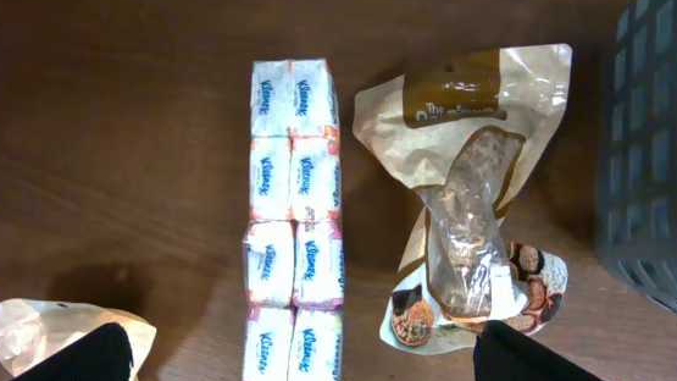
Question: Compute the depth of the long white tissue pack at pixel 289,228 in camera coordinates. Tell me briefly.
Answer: Roughly 25.2 cm.

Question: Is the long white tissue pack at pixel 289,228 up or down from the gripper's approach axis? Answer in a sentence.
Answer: It's down.

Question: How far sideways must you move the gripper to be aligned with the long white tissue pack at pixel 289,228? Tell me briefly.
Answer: Around 1.6 cm left.

